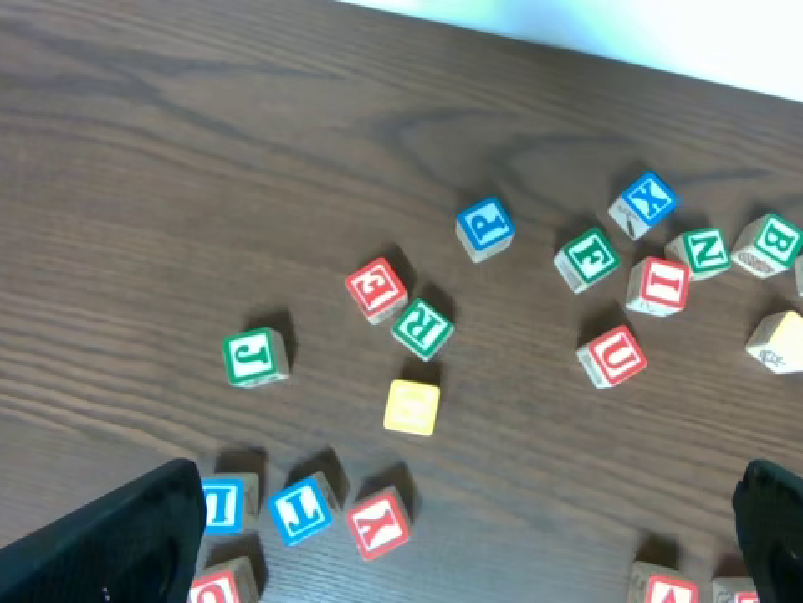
If you spun the picture half a turn, which of the blue block at (300,503) or the green-edged block at (422,329) would sit higher in the frame? the blue block
Which direction should the blue block at (300,503) be nudged, left or right, to bring it sideways toward the green-edged block at (422,329) in the picture? right
If we want the green-edged block at (422,329) and the blue block at (300,503) less likely to touch, which way should the blue block at (300,503) be nudged sideways in the picture, right or left? left
